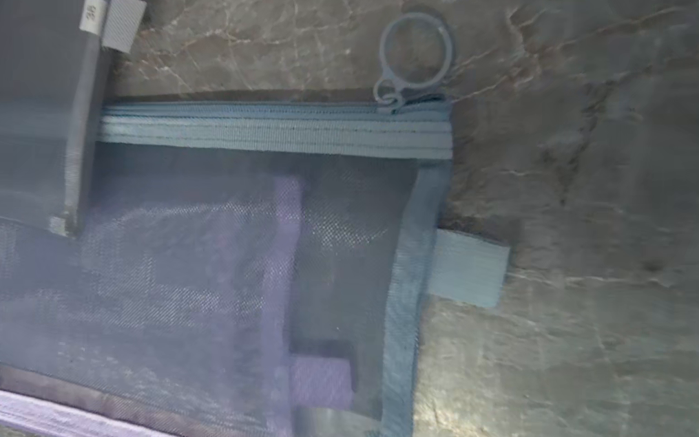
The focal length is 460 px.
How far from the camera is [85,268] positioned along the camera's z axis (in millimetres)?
197

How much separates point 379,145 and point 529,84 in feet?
0.155

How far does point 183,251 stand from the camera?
18.8 cm

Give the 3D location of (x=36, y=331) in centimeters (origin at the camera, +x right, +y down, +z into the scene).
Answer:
(-16.1, 5.4, 20.7)

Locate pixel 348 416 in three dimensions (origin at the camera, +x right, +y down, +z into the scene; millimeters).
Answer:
(-2, 73, 184)

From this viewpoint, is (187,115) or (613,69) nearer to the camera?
(613,69)

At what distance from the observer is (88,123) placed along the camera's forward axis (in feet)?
0.555

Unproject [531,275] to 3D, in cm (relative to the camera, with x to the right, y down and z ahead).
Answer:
(5.6, 1.8, 17.0)

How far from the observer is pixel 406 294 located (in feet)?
0.575

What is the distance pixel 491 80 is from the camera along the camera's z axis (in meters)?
0.166

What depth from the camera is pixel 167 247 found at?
7.45 inches

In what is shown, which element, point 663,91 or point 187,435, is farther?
point 187,435

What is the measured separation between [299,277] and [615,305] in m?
0.100

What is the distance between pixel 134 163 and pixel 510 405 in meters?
0.169

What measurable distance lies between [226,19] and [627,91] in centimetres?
13.2

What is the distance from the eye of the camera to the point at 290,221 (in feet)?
0.590

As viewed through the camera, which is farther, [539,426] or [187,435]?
[187,435]

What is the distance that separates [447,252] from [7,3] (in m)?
0.201

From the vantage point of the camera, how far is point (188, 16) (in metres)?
0.179

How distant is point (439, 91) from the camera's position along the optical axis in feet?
0.551

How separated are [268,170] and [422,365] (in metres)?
0.089
